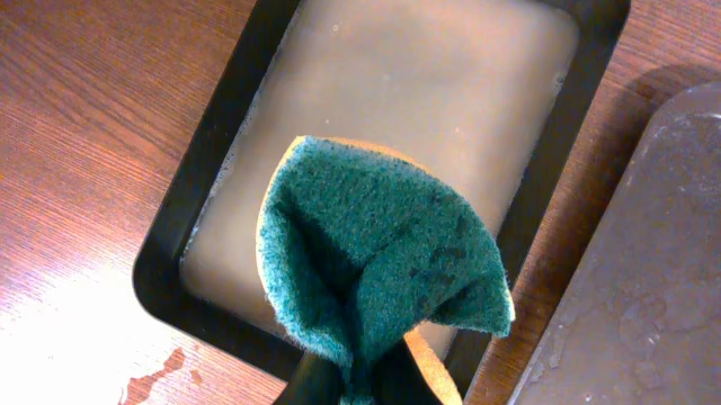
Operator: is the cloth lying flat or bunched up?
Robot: It's bunched up and folded where the gripper pinches it.
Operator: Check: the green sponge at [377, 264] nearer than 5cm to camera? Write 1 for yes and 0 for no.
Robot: 0
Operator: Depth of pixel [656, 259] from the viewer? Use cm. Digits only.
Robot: 21.9
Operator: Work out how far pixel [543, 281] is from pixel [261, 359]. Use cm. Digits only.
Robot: 17.0
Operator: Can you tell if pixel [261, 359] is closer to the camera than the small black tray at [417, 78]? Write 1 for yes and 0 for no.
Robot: 1
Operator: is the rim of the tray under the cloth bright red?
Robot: No, that tray's rim is black.
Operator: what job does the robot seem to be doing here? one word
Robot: Wiping
